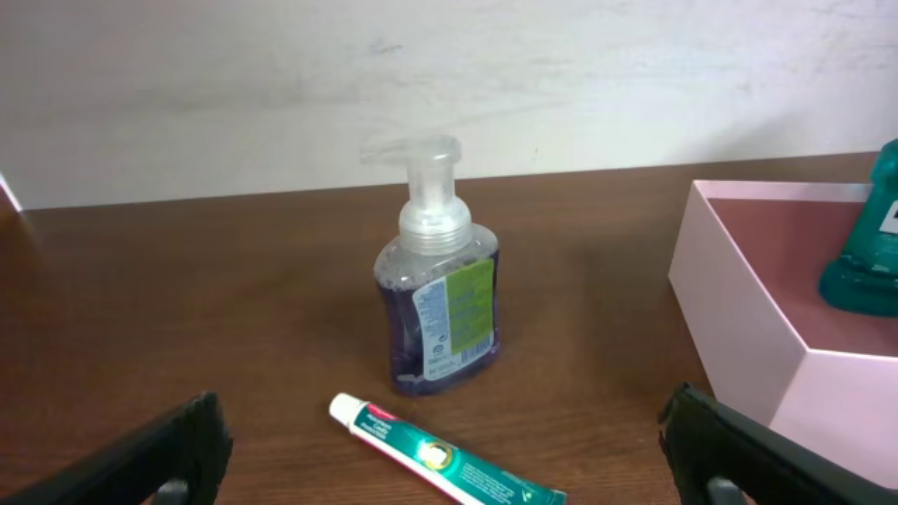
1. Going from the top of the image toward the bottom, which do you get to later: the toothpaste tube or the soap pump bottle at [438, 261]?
the toothpaste tube
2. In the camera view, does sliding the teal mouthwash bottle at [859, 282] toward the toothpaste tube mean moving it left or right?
left
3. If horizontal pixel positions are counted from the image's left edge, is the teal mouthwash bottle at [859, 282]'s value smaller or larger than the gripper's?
larger
